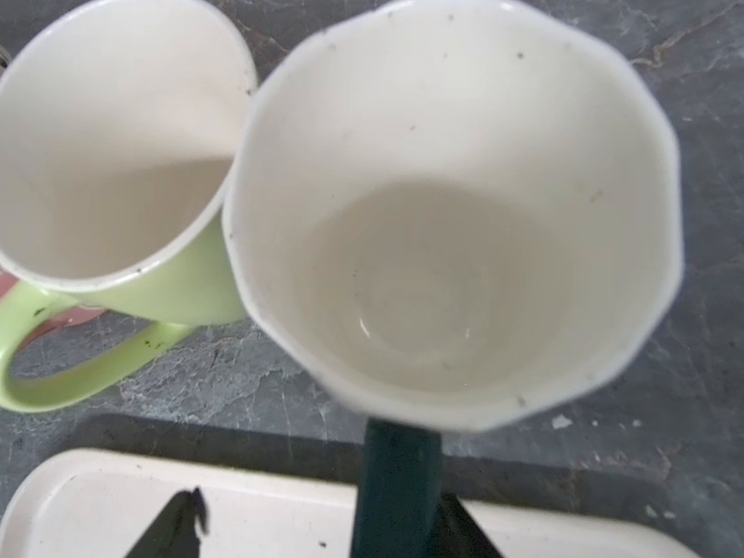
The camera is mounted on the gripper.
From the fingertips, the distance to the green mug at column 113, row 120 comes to 127 millimeters.
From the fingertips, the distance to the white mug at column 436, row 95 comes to 90 millimeters.
